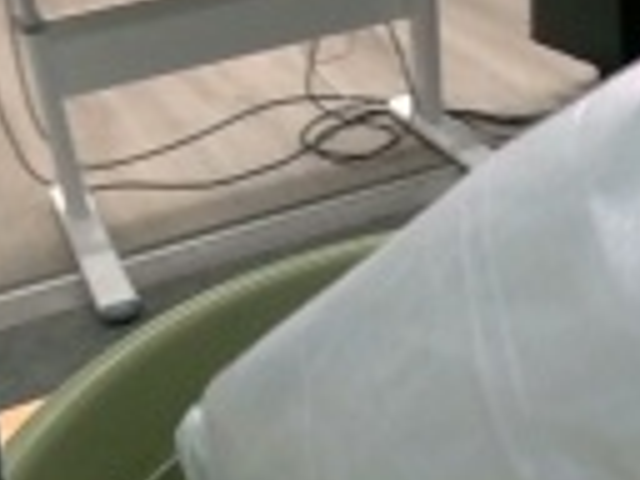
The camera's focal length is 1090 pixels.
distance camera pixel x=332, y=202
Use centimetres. 206.4 cm
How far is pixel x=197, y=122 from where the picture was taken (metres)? 2.451 m
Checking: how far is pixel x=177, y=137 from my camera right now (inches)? 94.1 in
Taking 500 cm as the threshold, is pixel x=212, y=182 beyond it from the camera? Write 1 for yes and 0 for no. 0
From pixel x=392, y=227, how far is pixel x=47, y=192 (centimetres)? 72.1 cm
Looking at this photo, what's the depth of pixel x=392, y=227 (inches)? 77.4 in
